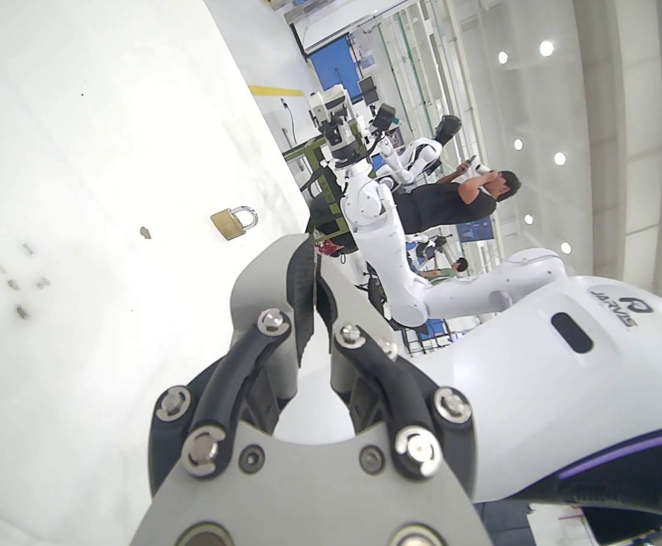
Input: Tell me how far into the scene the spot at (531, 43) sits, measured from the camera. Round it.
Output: The camera is separated from the spot at (531, 43) by 3.8 m.
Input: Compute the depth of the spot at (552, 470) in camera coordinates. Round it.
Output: Along the camera's viewing axis, the spot at (552, 470) is 0.3 m out.
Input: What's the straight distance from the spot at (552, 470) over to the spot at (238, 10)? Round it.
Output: As the crow flies, the spot at (552, 470) to the spot at (238, 10) is 4.1 m.
